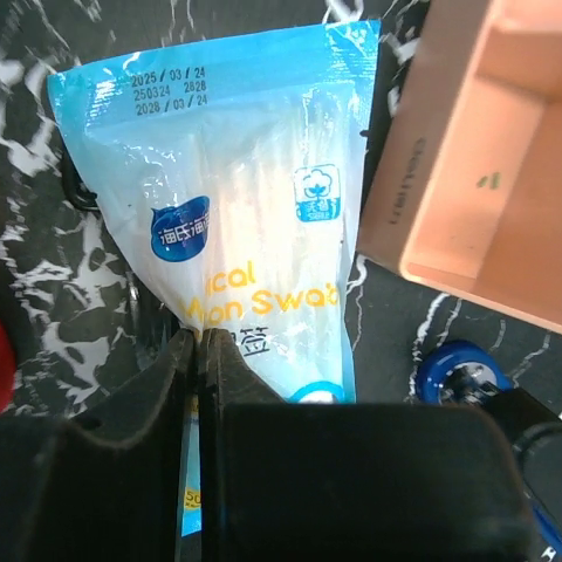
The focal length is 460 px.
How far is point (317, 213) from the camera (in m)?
0.14
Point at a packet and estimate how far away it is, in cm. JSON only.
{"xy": [217, 149], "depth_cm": 12.5}
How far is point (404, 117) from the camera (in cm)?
17.6
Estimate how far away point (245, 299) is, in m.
0.15
